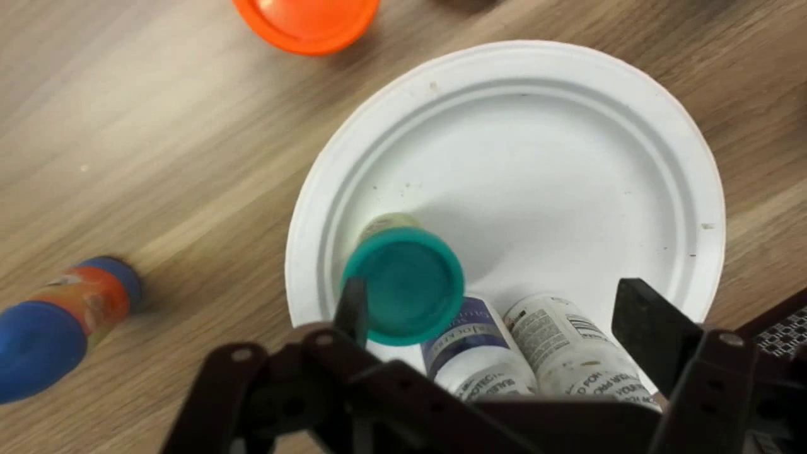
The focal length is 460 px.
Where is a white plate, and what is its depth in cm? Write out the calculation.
Location: (525, 142)
Opposite edges: (305, 180), (721, 189)
Apparent size = sqrt((721 - 305)^2 + (189 - 180)^2) = 416 px
Real size: about 19.9 cm
Depth = focal length * real size / apparent size = 460 * 19.9 / 416 = 22.0 cm
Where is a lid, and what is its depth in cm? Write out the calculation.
Location: (312, 27)
Opposite edges: (251, 27), (367, 27)
Apparent size = 367 - 251 = 116 px
Real size: about 3.9 cm
Depth = focal length * real size / apparent size = 460 * 3.9 / 116 = 15.5 cm
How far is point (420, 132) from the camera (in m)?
0.213
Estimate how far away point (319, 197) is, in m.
0.210
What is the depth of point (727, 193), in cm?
24.7
